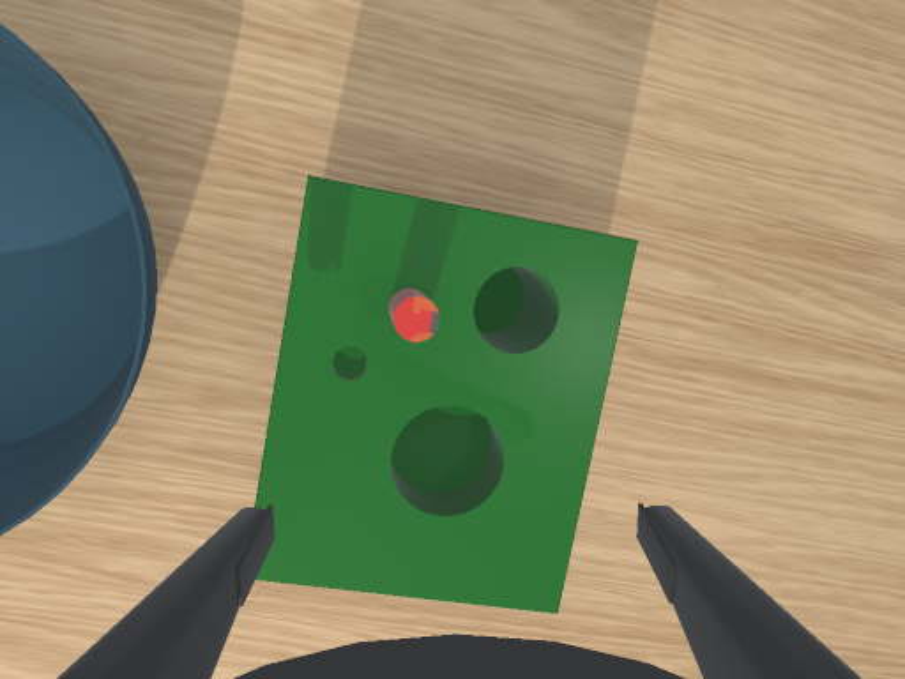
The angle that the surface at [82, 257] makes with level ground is 0 degrees.
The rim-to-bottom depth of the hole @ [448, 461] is 17 millimetres.
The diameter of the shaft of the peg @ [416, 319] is 10 millimetres.
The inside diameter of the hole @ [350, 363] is 8 millimetres.
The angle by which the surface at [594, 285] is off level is 0 degrees.
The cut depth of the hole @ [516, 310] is 37 millimetres.
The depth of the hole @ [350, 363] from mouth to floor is 3 millimetres.
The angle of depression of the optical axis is 79 degrees.
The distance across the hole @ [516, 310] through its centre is 21 millimetres.
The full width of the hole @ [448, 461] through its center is 28 millimetres.
